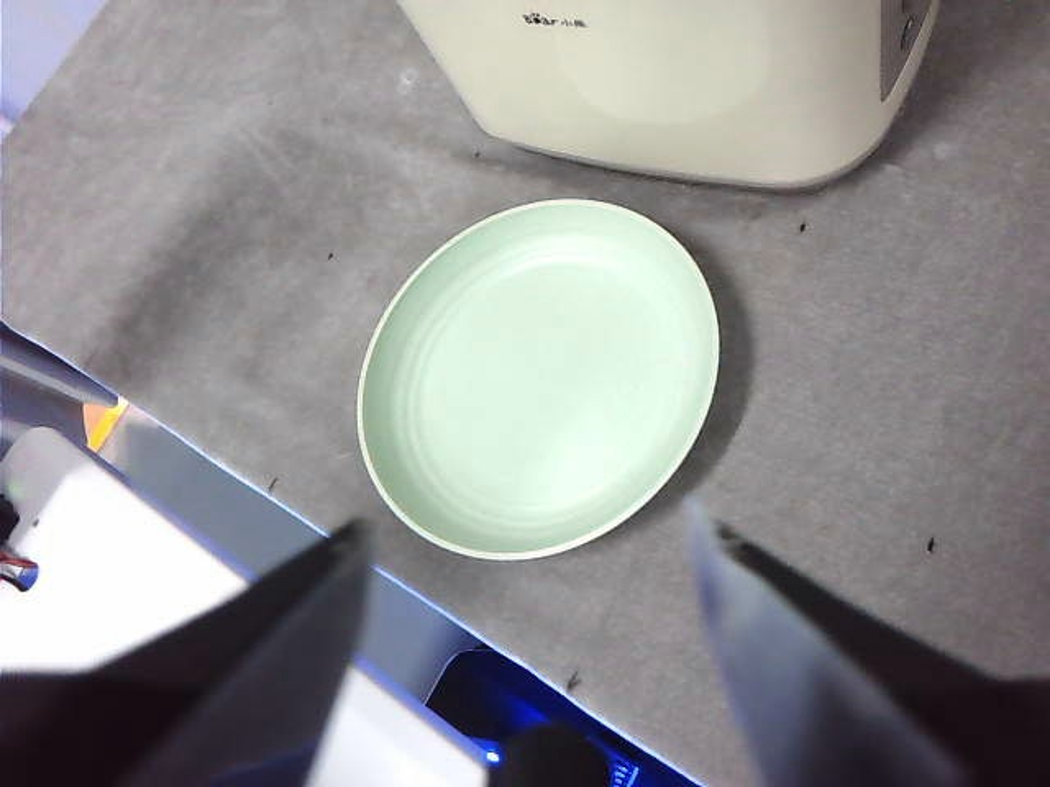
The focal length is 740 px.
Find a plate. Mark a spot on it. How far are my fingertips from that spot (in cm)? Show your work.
Where the fingertips would meet: at (537, 533), depth ≈ 13.4 cm
Plate: at (540, 374), depth ≈ 39.2 cm
Forward = object depth - fingertip depth = 39.2 - 13.4 = 25.8 cm
Right of the fingertips ≈ 0.1 cm
Down from the fingertips ≈ -3.5 cm
Distance = sqrt(forward^2 + right^2 + down^2) = sqrt(25.8^2 + 0.1^2 + (-3.5)^2) = 26.0 cm
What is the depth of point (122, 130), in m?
0.65
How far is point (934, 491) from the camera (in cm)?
30.6
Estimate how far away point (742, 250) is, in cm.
38.0
